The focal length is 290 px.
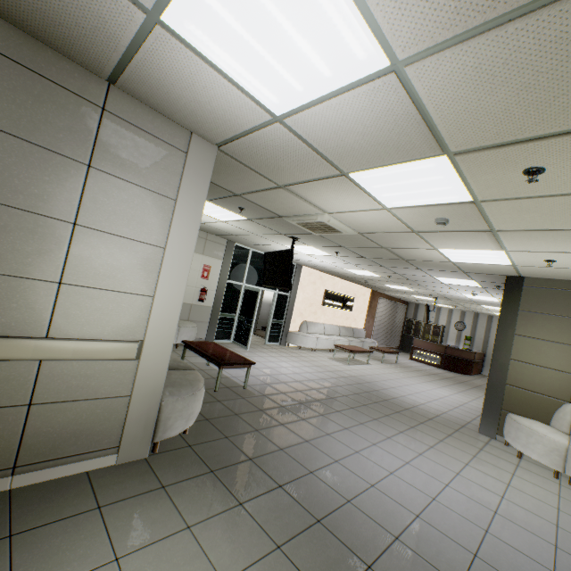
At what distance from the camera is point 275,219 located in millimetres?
5461

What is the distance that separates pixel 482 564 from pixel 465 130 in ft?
11.6

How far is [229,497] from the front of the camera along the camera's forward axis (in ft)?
8.52

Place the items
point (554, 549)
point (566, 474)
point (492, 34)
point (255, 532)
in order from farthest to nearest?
point (566, 474) → point (554, 549) → point (255, 532) → point (492, 34)

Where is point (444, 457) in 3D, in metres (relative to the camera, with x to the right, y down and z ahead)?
(2.43, 2.62, 4.36)

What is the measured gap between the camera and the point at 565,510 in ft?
11.7

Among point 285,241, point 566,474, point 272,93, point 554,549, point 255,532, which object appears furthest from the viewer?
point 285,241

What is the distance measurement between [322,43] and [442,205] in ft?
7.83

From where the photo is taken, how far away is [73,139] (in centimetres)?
223

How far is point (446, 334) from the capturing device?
56.7 feet

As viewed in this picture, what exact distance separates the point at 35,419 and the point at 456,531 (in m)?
3.92

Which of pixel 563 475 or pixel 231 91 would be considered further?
pixel 563 475

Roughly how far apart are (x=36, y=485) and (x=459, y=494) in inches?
170

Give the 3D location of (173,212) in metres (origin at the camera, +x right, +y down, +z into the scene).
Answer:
(-1.10, -0.72, 2.81)

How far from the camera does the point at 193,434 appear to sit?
11.5 ft

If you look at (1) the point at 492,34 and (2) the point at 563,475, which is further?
(2) the point at 563,475

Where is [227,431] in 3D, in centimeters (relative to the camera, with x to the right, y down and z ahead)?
(-77, 192, 376)

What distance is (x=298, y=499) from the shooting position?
2.76 metres

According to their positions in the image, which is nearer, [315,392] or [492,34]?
[492,34]

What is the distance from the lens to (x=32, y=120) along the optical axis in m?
2.06

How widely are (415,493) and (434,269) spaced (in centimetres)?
508

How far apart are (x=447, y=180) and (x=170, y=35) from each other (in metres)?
2.50

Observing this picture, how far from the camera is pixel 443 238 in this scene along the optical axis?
445 cm
